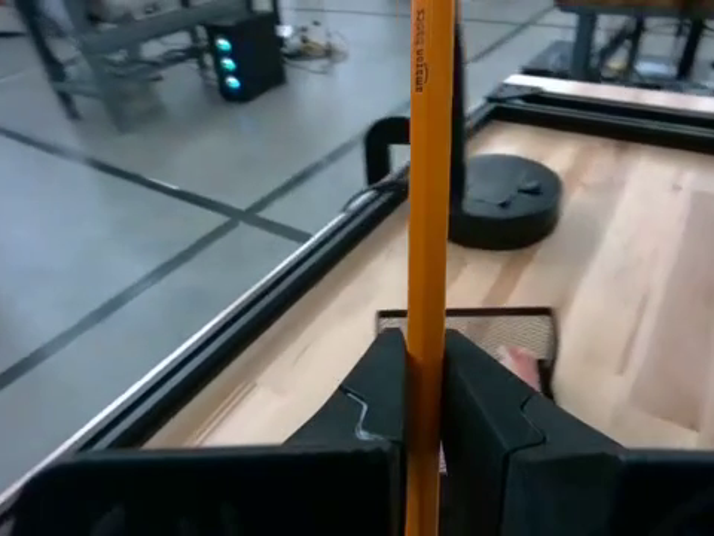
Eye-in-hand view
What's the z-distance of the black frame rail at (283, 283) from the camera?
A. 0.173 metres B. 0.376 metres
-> B
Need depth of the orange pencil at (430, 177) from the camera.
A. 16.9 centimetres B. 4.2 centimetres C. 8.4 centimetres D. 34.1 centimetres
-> C
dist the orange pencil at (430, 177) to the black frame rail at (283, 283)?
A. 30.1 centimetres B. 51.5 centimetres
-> A
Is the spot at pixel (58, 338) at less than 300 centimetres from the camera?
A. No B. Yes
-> B
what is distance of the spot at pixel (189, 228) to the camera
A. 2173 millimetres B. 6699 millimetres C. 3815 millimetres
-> A
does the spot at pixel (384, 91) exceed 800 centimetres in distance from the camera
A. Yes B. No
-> B
